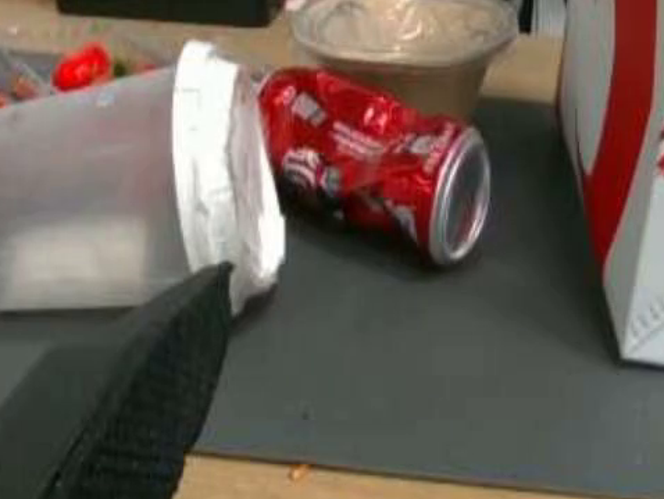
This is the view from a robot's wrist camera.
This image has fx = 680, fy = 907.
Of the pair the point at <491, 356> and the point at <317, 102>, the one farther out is the point at <317, 102>.
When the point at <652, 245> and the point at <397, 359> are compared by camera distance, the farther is the point at <397, 359>.
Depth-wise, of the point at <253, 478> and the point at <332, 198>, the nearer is the point at <253, 478>.
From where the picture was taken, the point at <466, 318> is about 12 inches away.
